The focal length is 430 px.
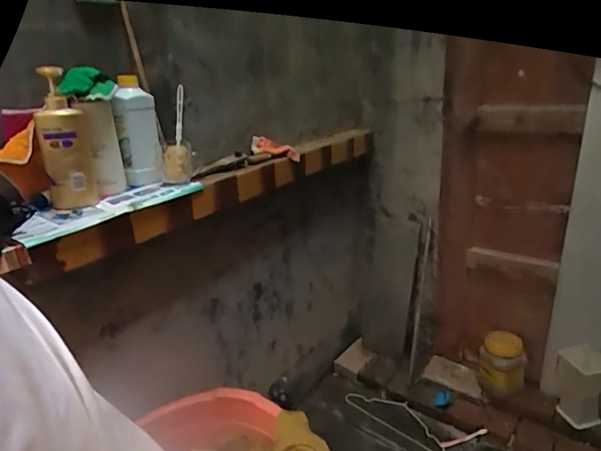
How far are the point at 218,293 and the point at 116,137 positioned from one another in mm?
547

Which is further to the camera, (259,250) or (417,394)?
(417,394)

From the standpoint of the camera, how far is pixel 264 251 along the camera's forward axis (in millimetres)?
1559

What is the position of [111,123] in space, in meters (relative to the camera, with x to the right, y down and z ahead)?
(-0.430, -0.232, 0.968)

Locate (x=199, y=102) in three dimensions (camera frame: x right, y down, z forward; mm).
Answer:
(-268, -326, 1129)

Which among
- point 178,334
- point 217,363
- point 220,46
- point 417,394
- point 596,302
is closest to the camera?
point 220,46

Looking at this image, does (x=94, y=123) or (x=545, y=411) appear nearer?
(x=94, y=123)

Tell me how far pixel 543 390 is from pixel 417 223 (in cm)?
79.6

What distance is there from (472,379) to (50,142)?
1726 millimetres

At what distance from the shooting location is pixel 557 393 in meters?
1.583

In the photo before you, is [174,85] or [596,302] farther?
[596,302]

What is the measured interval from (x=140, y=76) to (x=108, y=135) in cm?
25.6

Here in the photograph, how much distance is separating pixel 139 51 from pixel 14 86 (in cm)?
32.4

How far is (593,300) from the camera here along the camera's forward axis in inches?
59.21

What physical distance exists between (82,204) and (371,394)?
55.07 inches

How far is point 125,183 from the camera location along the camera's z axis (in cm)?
101.9

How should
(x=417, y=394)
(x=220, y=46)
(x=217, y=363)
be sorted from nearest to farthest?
(x=220, y=46) < (x=217, y=363) < (x=417, y=394)

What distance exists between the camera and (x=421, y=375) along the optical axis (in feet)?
6.087

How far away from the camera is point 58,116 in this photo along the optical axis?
2.759 ft

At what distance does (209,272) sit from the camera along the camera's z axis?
122.6 centimetres

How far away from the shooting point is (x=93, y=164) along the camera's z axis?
919mm

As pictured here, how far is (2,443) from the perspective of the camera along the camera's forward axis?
0.197 meters

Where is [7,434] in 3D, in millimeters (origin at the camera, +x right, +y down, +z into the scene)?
(-137, 98, 200)
